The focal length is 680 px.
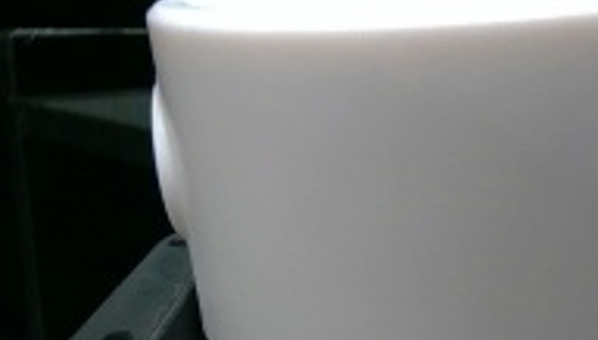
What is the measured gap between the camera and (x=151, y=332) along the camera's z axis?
0.240ft

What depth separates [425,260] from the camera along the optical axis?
0.05m

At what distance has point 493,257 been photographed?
52mm

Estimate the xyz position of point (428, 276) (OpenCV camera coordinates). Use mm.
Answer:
(11, 9, 54)

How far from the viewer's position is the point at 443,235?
0.05m

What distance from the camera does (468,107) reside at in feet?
0.16

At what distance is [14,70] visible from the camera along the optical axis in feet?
1.10

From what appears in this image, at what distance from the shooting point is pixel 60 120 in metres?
0.31

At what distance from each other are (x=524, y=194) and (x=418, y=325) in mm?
14

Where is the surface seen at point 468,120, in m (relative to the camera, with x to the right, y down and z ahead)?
(0.012, -0.004, 0.049)

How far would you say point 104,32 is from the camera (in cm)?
37.8

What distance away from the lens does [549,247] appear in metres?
0.05

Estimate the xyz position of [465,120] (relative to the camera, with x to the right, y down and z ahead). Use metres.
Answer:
(0.012, -0.004, 0.049)
